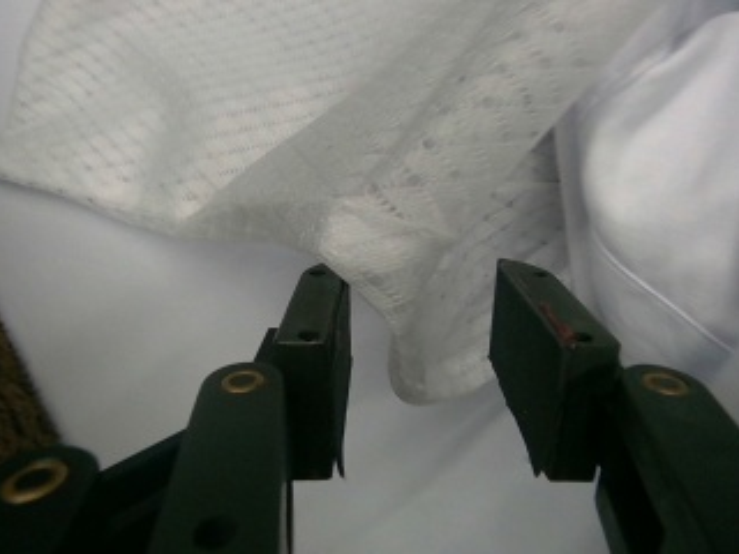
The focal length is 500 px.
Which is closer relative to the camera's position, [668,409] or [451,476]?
[668,409]

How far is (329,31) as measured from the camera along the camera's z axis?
19.7 centimetres

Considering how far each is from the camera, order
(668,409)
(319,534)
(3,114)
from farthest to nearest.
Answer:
(3,114) > (319,534) > (668,409)

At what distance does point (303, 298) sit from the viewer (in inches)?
3.53

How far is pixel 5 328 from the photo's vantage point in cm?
18.6

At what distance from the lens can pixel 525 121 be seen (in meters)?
0.135

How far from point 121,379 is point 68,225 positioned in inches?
2.58

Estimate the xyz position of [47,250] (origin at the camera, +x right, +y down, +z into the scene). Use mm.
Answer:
(-123, -10, 191)

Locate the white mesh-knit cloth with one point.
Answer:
(347, 148)

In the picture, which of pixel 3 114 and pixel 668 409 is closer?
pixel 668 409

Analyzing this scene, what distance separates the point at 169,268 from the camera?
0.601 feet

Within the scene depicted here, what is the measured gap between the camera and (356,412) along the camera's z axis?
0.165m

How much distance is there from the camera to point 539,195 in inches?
6.75

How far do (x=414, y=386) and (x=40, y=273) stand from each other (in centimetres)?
14.7

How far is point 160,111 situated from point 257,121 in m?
0.039

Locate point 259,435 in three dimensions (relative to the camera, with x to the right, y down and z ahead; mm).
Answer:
(-13, 19, 60)

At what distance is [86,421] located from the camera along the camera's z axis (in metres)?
0.173

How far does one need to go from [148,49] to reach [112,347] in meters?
0.119
